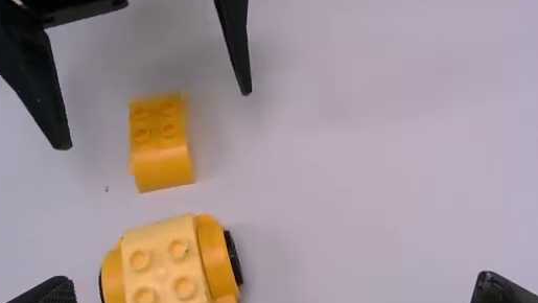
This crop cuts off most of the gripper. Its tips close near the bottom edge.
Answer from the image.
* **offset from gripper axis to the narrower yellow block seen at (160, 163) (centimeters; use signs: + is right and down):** (-6, 3)
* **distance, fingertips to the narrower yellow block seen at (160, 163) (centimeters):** 14
